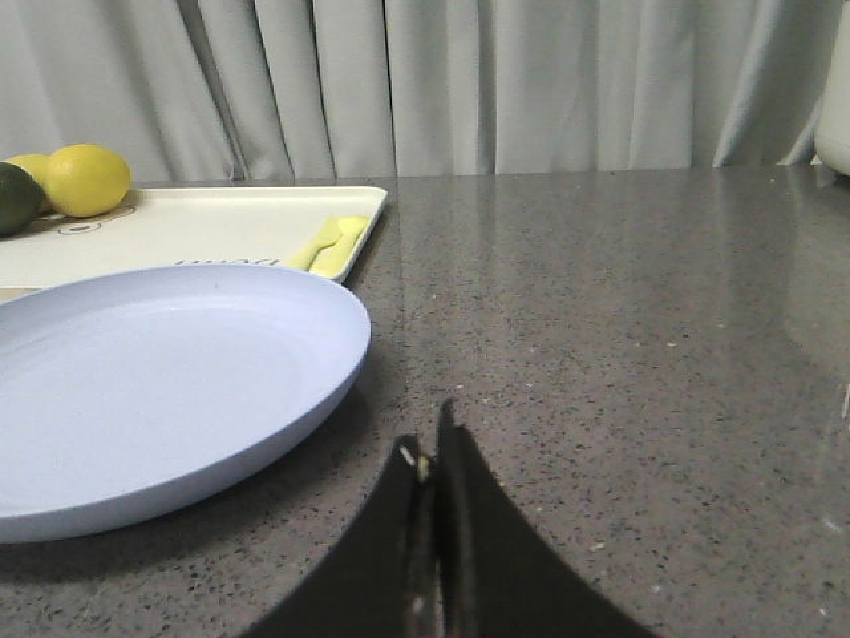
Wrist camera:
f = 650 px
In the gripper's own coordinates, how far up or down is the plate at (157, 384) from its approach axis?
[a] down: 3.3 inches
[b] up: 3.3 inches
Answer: [a]
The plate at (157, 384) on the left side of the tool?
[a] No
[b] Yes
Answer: [b]
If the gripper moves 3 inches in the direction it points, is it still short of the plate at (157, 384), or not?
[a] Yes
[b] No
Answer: [a]
